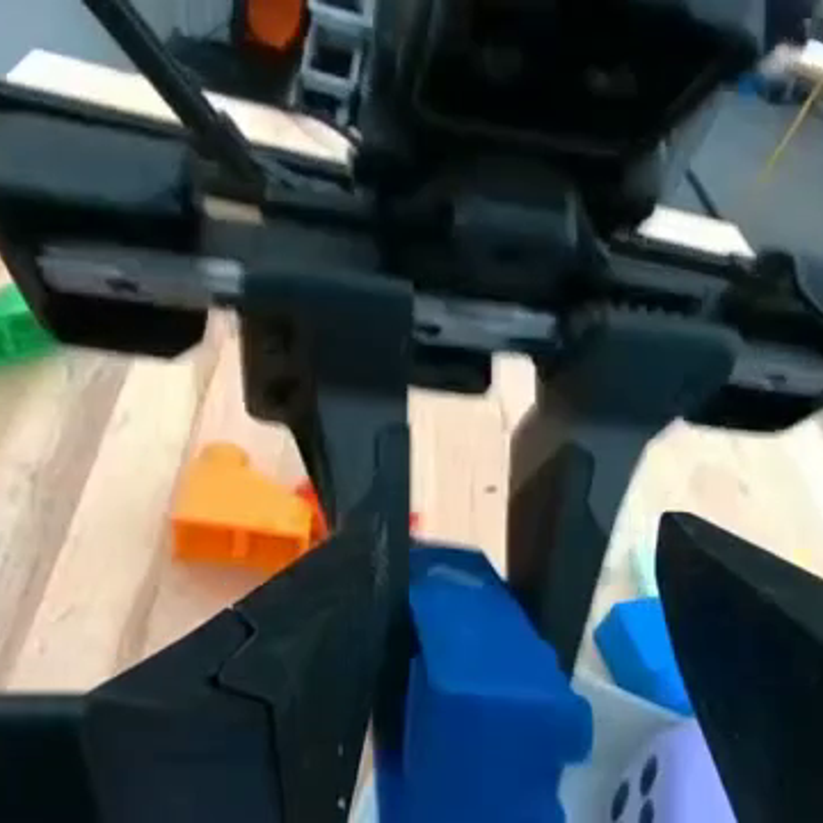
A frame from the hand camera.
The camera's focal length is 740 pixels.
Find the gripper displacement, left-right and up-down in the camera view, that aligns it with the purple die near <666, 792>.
Right: 6.9cm; down: 16.8cm.
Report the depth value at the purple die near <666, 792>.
26.9cm.
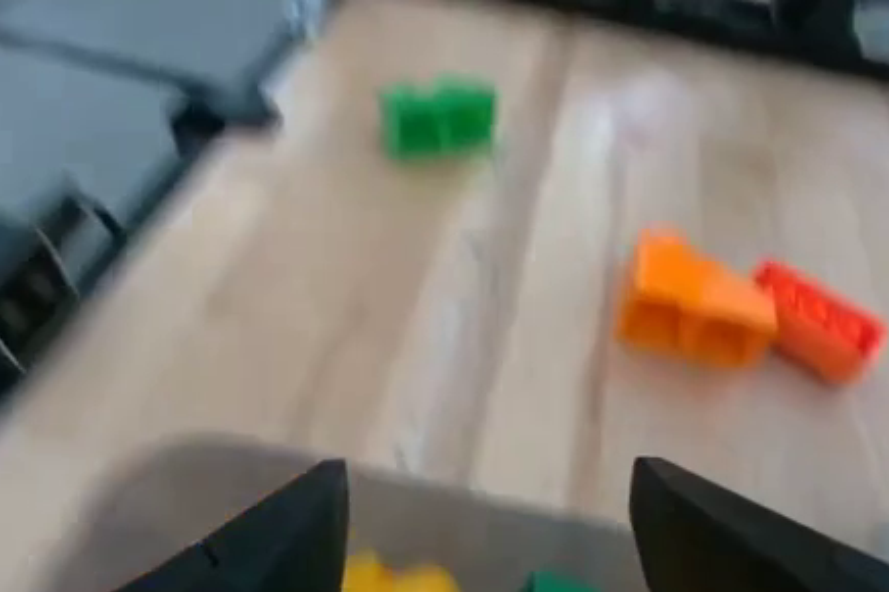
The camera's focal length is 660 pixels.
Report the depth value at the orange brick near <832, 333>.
29.9cm.
